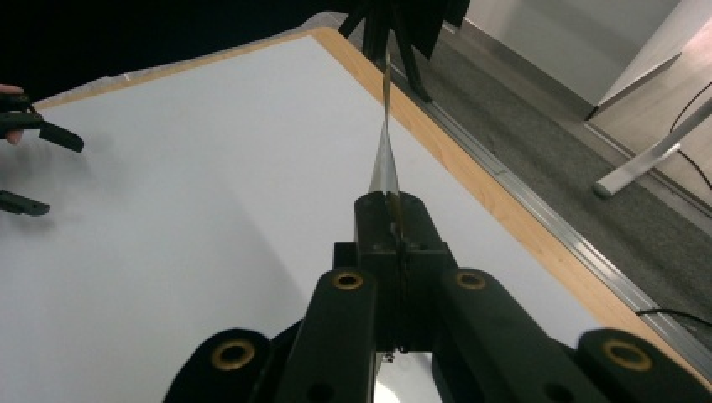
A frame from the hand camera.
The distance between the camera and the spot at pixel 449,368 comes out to 7 cm.
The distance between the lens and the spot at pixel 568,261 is 43 cm.
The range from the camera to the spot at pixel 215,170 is 44 cm.
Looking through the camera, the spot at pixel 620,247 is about 124 cm away.
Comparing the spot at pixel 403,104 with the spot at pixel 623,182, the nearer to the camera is the spot at pixel 403,104.
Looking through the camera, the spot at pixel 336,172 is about 45 cm away.
